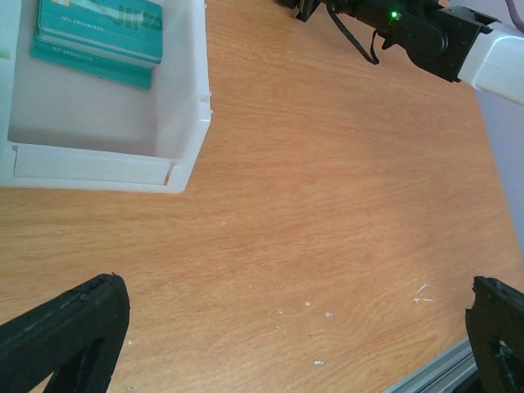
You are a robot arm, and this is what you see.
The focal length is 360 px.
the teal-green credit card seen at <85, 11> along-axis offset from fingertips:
225 millimetres
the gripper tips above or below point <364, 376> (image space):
above
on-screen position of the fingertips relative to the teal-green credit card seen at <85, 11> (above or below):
below
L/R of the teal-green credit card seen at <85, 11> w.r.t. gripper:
left
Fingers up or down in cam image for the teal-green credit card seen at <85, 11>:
up
